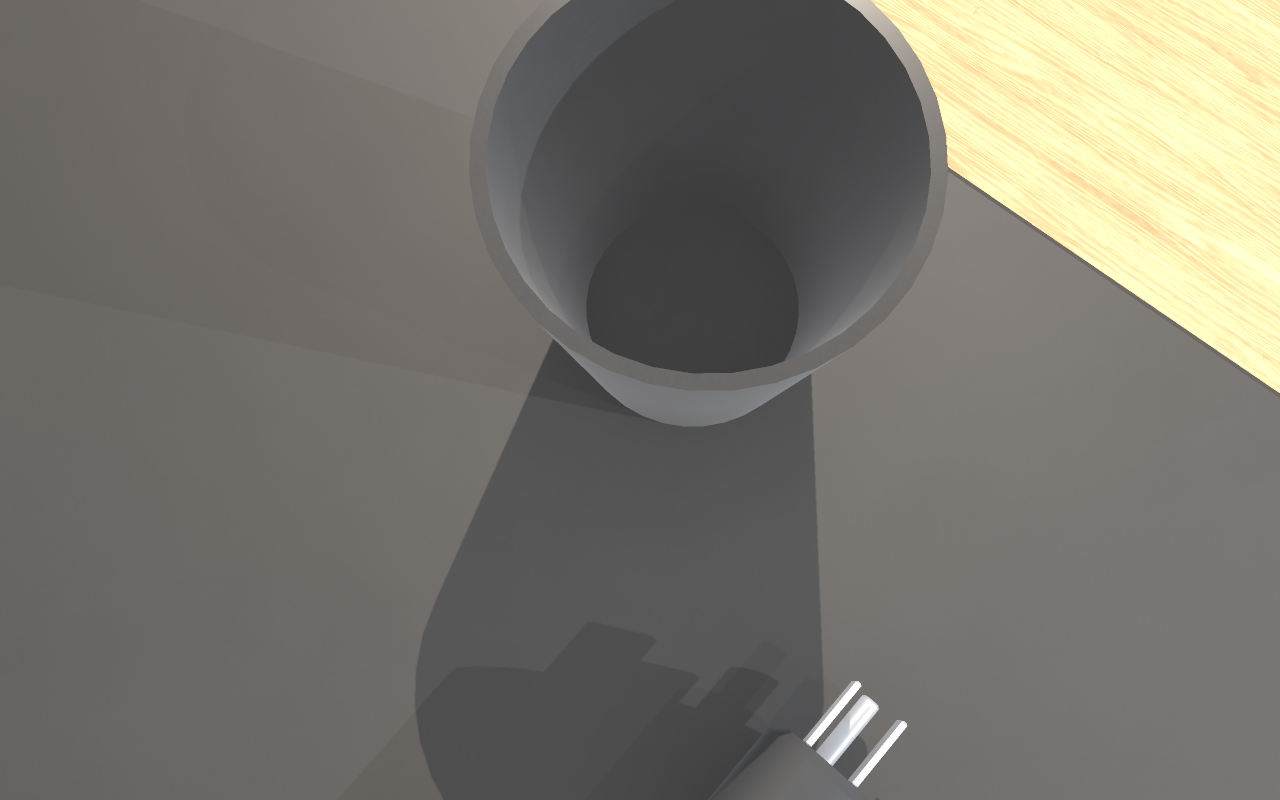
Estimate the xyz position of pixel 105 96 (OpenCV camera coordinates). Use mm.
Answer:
(-139, -79, 337)

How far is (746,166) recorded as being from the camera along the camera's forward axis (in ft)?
0.987

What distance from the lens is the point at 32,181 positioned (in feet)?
1.091

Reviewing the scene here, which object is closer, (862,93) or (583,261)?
(862,93)

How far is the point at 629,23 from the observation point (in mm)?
248

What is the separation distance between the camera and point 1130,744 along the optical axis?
30.1cm

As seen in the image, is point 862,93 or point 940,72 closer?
point 862,93

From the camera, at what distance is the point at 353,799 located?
301 millimetres

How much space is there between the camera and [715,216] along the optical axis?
324mm

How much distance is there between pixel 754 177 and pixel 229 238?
134mm

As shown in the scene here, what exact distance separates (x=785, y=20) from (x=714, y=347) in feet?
0.305

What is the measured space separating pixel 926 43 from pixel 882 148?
0.927m

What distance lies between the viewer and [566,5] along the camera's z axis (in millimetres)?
233

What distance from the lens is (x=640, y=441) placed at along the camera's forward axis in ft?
1.041

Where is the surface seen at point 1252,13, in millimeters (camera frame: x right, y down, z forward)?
(528, -333, 1119)

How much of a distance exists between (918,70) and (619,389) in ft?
0.271

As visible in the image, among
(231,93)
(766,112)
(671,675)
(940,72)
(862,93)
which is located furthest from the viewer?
(940,72)

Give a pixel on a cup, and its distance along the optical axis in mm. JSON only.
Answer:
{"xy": [707, 189], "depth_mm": 316}
